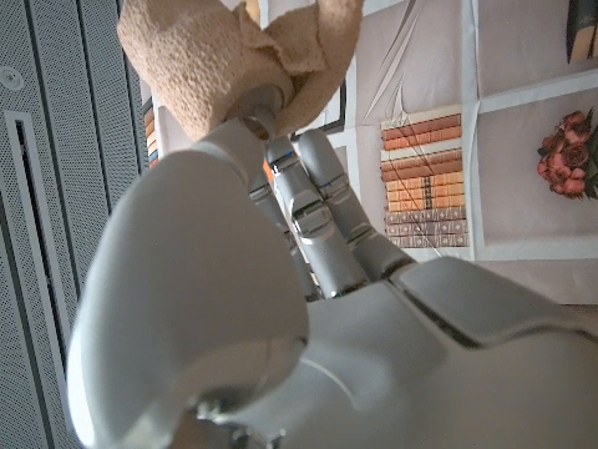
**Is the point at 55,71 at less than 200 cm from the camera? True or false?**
true

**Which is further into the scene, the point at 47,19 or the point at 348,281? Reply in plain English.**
The point at 47,19 is the farther one.

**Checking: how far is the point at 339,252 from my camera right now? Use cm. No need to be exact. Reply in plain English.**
Its depth is about 11 cm.

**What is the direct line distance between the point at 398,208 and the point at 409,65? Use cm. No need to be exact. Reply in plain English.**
Straight line: 19 cm.

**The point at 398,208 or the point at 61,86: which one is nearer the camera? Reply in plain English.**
The point at 398,208, by the look of it.

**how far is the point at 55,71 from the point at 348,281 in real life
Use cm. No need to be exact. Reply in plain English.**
Close to 148 cm.

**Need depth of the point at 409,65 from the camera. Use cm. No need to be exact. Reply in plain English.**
The point at 409,65 sits about 43 cm away.

